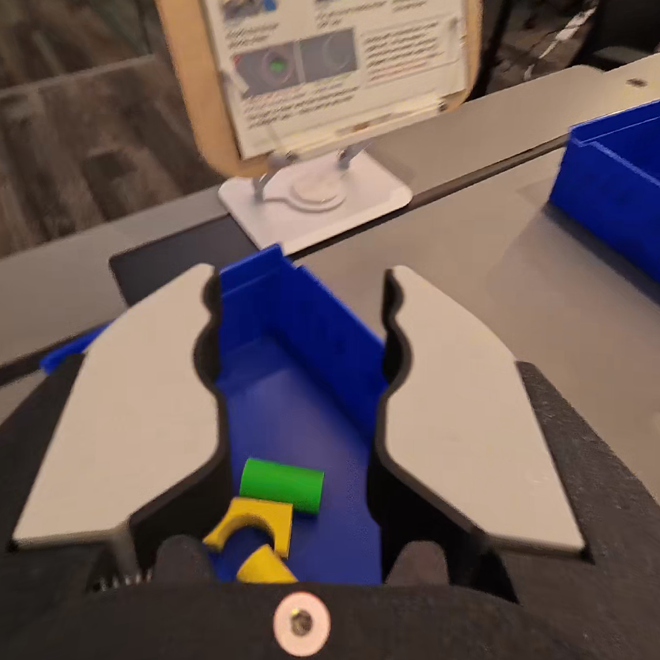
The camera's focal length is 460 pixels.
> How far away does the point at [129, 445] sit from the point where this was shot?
The depth is 0.073 meters.
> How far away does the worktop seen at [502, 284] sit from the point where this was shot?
The depth is 0.537 meters.
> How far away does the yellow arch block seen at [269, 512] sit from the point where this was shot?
The depth is 0.342 meters.
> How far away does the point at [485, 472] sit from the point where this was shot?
The depth is 0.074 meters.
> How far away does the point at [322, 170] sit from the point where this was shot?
The depth is 0.640 meters.
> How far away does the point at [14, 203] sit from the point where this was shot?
The depth is 1.678 meters.
